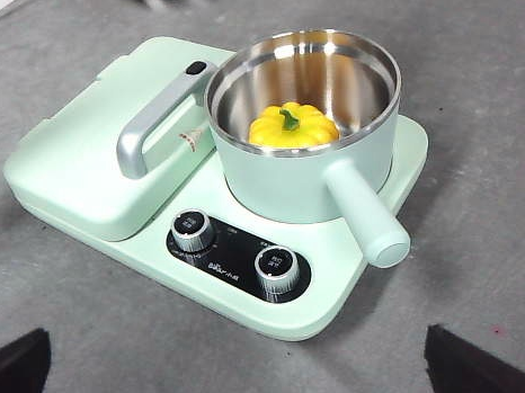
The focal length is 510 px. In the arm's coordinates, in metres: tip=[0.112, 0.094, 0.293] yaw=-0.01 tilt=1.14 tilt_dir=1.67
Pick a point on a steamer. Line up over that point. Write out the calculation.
Steamer: at (286, 186)
Spot straight below the gripper: below the image
Gap right in the image ≈ 0.002 m
Gap up in the image ≈ 0.231 m
Image right, in the arm's axes = (cos(yaw), sin(yaw)) = (cos(-0.01), sin(-0.01)) = (1.000, -0.010)
Image up, in the arm's axes = (-sin(yaw), cos(yaw)) = (0.010, 1.000)
Move = gap right × image right + gap up × image up = 0.002 × (1.000, -0.010) + 0.231 × (0.010, 1.000) = (0.004, 0.231) m
Goal = tip + move = (0.112, 0.094) + (0.004, 0.231) = (0.116, 0.325) m
Distance to move = √(0.004² + 0.231²) = 0.231 m
Lined up already (within 0.02 m)? 0.231 ≥ 0.02, so no
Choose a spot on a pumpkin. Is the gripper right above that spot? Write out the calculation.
Pumpkin: at (294, 126)
Spot straight below the gripper: below the image
Gap right in the image ≈ 0.014 m
Gap up in the image ≈ 0.265 m
Image right, in the arm's axes = (cos(yaw), sin(yaw)) = (cos(-0.01), sin(-0.01)) = (1.000, -0.010)
Image up, in the arm's axes = (-sin(yaw), cos(yaw)) = (0.010, 1.000)
Move = gap right × image right + gap up × image up = 0.014 × (1.000, -0.010) + 0.265 × (0.010, 1.000) = (0.017, 0.265) m
Goal = tip + move = (0.112, 0.094) + (0.017, 0.265) = (0.129, 0.359) m
Distance to move = √(0.017² + 0.265²) = 0.266 m
Lined up (within 0.02 m)? 0.266 ≥ 0.02, so no
